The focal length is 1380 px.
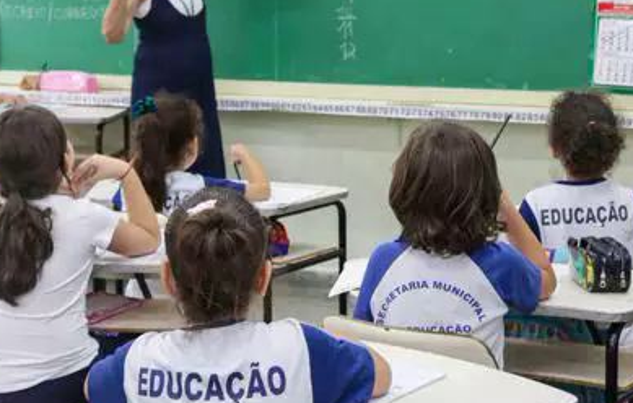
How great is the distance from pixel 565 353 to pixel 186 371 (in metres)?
1.35

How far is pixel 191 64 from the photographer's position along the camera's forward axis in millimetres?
5609

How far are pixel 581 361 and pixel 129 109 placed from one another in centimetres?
342

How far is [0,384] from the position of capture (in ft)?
10.7

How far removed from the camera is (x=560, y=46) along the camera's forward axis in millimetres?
5609

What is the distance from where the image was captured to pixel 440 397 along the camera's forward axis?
2.45 meters

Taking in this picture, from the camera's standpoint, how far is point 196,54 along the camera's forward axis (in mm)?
5619

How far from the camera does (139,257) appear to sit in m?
3.66

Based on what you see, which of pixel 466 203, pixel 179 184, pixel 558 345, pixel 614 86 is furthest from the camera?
pixel 614 86

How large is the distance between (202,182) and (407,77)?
1916 mm

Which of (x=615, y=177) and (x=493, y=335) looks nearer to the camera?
(x=493, y=335)

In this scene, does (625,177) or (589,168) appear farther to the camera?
(625,177)

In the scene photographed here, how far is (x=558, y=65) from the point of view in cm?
563

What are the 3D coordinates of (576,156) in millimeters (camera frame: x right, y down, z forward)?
(682, -117, 3605)

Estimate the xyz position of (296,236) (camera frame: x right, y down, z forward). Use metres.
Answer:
(-0.09, 0.16, 6.33)

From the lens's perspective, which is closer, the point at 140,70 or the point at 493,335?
the point at 493,335

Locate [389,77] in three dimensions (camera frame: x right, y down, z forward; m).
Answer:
(0.32, -0.54, 5.94)

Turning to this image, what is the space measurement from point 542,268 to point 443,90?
9.19 ft

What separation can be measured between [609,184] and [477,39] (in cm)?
222

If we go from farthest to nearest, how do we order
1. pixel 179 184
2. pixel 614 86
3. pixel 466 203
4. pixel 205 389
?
pixel 614 86 → pixel 179 184 → pixel 466 203 → pixel 205 389

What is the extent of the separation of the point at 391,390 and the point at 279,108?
12.2 ft

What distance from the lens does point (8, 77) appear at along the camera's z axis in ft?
22.1

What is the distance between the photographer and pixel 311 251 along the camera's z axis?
4433 millimetres
